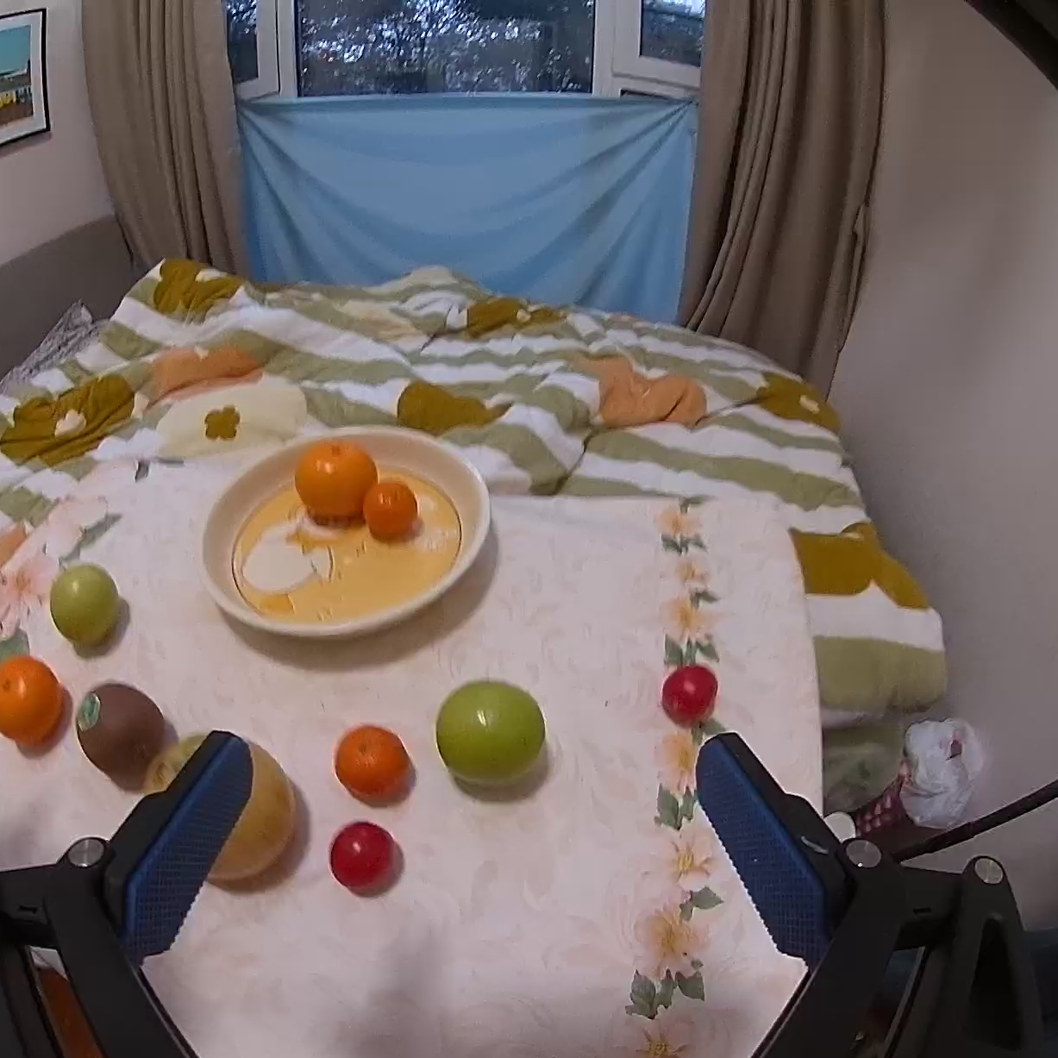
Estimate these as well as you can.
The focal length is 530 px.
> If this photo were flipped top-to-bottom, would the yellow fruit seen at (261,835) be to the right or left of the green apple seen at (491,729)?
Left
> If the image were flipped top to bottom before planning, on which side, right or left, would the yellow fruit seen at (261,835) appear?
Left
